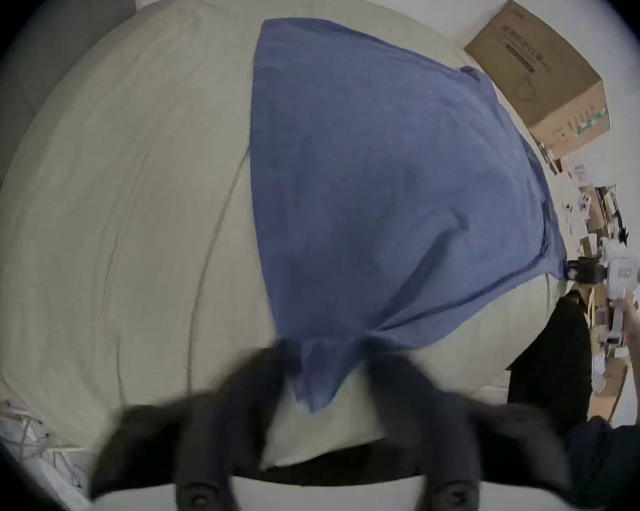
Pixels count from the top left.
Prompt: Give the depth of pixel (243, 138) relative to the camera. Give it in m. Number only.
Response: 0.134

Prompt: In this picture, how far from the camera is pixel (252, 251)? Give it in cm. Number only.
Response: 12.2

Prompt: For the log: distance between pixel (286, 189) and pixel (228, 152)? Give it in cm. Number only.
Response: 5.2

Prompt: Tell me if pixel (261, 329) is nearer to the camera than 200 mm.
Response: yes

